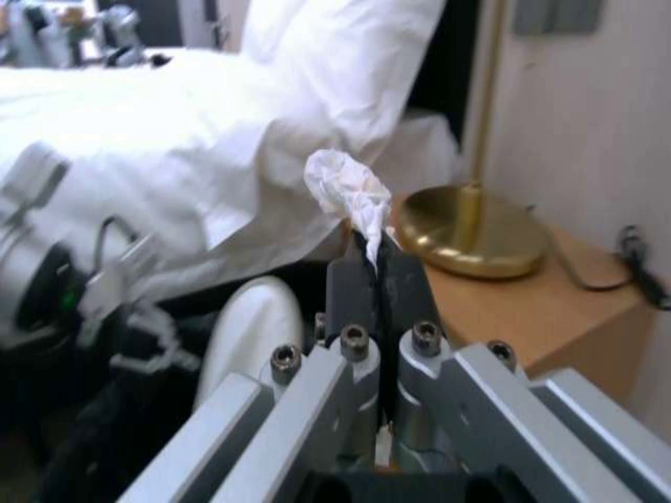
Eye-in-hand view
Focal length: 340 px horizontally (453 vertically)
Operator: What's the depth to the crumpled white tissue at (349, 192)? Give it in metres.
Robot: Approx. 0.137 m.
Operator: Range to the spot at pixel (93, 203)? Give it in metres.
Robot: Approx. 0.497 m.
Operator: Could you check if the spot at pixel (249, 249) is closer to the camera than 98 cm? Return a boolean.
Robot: True
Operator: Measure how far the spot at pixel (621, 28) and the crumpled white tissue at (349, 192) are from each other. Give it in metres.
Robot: Approx. 0.669 m.
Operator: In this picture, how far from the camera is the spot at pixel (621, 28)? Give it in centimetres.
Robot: Approx. 55.5 cm.
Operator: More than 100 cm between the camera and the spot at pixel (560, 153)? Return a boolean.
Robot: False
